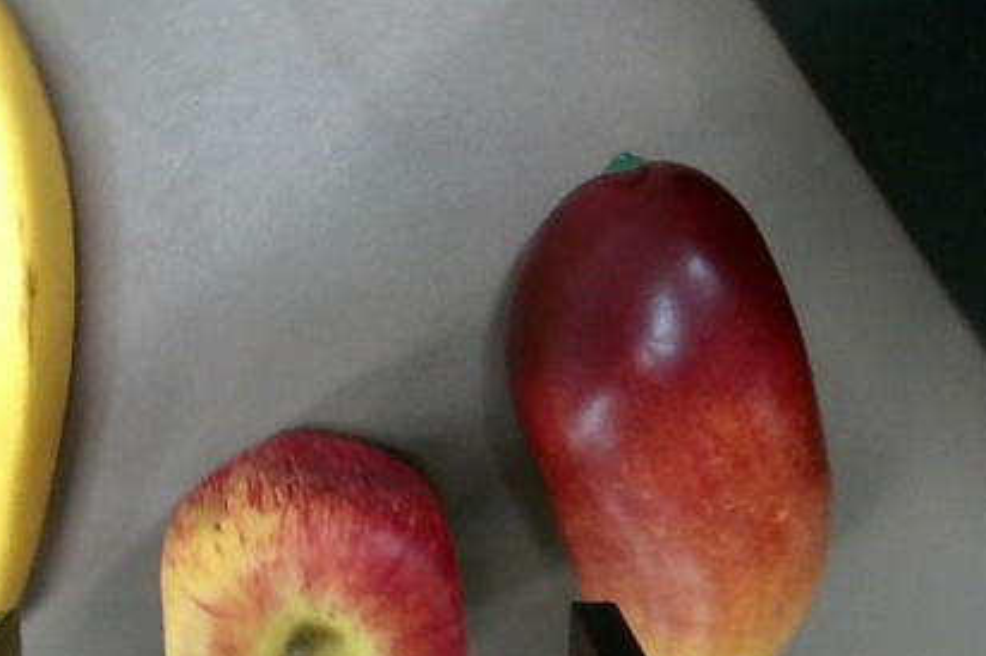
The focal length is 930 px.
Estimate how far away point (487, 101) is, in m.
0.23
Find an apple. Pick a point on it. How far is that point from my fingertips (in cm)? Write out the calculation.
Where the fingertips would meet: pixel (301, 626), depth ≈ 16.4 cm
Apple: pixel (309, 609), depth ≈ 18.1 cm
Forward = object depth − fingertip depth = 18.1 − 16.4 = 1.7 cm
Right of the fingertips ≈ 0.1 cm
Down from the fingertips ≈ 0.3 cm
Total distance = √(forward² + right² + down²) = √(1.7² + 0.1² + 0.3²) = 1.7 cm
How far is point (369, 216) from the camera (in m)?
0.23
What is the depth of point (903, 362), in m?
0.24
